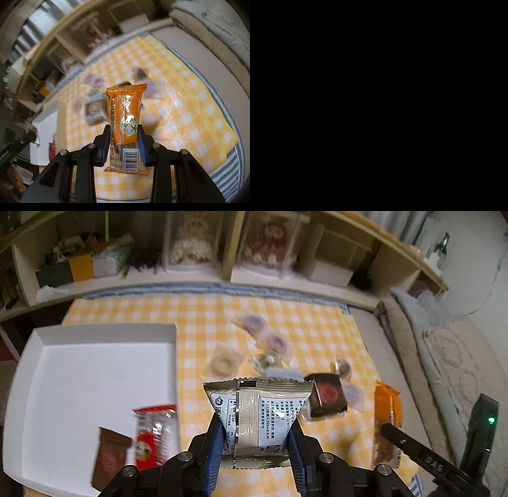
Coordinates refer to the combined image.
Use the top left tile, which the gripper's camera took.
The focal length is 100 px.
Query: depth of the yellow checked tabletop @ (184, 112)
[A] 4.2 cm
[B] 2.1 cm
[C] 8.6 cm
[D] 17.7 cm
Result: [D] 17.7 cm
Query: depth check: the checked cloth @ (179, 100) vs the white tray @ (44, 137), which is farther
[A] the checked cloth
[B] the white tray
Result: [B] the white tray
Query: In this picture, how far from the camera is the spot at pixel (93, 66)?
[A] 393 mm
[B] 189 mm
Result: [A] 393 mm
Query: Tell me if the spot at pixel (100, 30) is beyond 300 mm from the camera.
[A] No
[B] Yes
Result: [B] Yes
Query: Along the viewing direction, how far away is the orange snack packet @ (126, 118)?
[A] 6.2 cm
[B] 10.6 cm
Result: [B] 10.6 cm
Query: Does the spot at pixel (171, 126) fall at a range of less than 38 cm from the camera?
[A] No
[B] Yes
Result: [B] Yes
